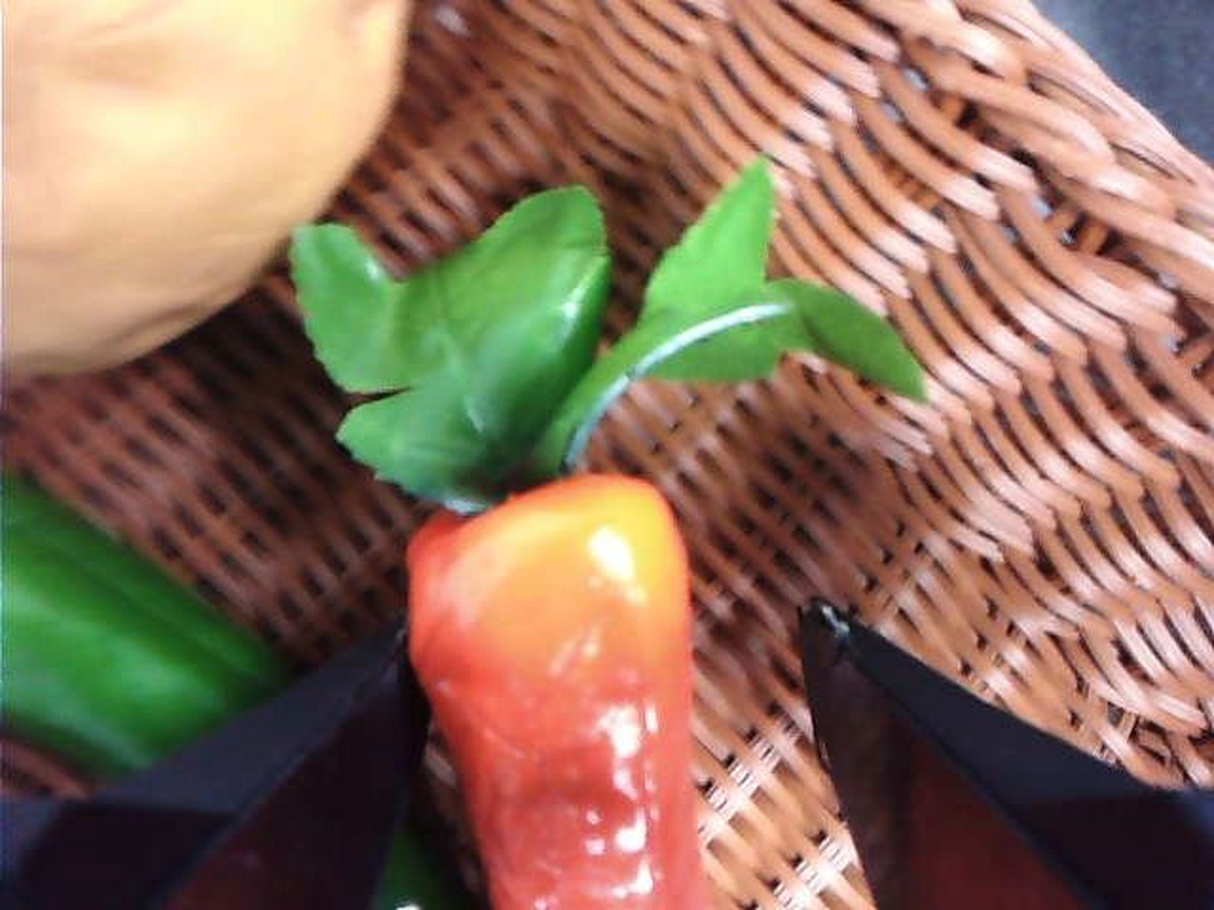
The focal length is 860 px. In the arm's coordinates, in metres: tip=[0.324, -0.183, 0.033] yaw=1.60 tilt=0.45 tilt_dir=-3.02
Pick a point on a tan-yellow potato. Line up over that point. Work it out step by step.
Tan-yellow potato: at (171, 152)
Spot straight below the gripper: (624, 621)
Gap right in the image ≈ -0.049 m
Gap up in the image ≈ 0.059 m
Image right, in the arm's axes = (cos(yaw), sin(yaw)) = (cos(1.60), sin(1.60)) = (-0.029, 1.000)
Image up, in the arm's axes = (-sin(yaw), cos(yaw)) = (-1.000, -0.029)
Move = gap right × image right + gap up × image up = -0.049 × (-0.029, 1.000) + 0.059 × (-1.000, -0.029) = (-0.058, -0.051) m
Goal = tip + move = (0.324, -0.183) + (-0.058, -0.051) = (0.266, -0.234) m
Length of the move = √((-0.058)² + (-0.051)²) = 0.077 m
Lined up to begin with (within 0.02 m)? 0.077 ≥ 0.02, so no
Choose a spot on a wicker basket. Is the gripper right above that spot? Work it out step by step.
Wicker basket: at (985, 344)
Spot straight below the gripper: (624, 621)
Gap right in the image ≈ 0.052 m
Gap up in the image ≈ 0.041 m
Image right, in the arm's axes = (cos(yaw), sin(yaw)) = (cos(1.60), sin(1.60)) = (-0.029, 1.000)
Image up, in the arm's axes = (-sin(yaw), cos(yaw)) = (-1.000, -0.029)
Move = gap right × image right + gap up × image up = 0.052 × (-0.029, 1.000) + 0.041 × (-1.000, -0.029) = (-0.043, 0.051) m
Goal = tip + move = (0.324, -0.183) + (-0.043, 0.051) = (0.281, -0.132) m
Length of the move = √((-0.043)² + 0.051²) = 0.067 m
Lined up (within 0.02 m)? 0.067 ≥ 0.02, so no
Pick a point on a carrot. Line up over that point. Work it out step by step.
Carrot: at (558, 700)
Spot straight below the gripper: (624, 621)
Gap right in the image ≈ -0.005 m
Gap up in the image ≈ -0.003 m
Image right, in the arm's axes = (cos(yaw), sin(yaw)) = (cos(1.60), sin(1.60)) = (-0.029, 1.000)
Image up, in the arm's axes = (-sin(yaw), cos(yaw)) = (-1.000, -0.029)
Move = gap right × image right + gap up × image up = -0.005 × (-0.029, 1.000) + (-0.003) × (-1.000, -0.029) = (0.003, -0.005) m
Goal = tip + move = (0.324, -0.183) + (0.003, -0.005) = (0.327, -0.188) m
Length of the move = √(0.003² + (-0.005)²) = 0.006 m
Lined up to begin with (within 0.02 m)? 0.006 < 0.02, so yes
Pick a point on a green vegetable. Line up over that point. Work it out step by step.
Green vegetable: at (112, 647)
Spot straight below the gripper: (624, 621)
Gap right in the image ≈ -0.068 m
Gap up in the image ≈ 0.001 m
Image right, in the arm's axes = (cos(yaw), sin(yaw)) = (cos(1.60), sin(1.60)) = (-0.029, 1.000)
Image up, in the arm's axes = (-sin(yaw), cos(yaw)) = (-1.000, -0.029)
Move = gap right × image right + gap up × image up = -0.068 × (-0.029, 1.000) + 0.001 × (-1.000, -0.029) = (0.001, -0.068) m
Goal = tip + move = (0.324, -0.183) + (0.001, -0.068) = (0.325, -0.251) m
Length of the move = √(0.001² + (-0.068)²) = 0.068 m
Lined up to begin with (within 0.02 m)? 0.068 ≥ 0.02, so no
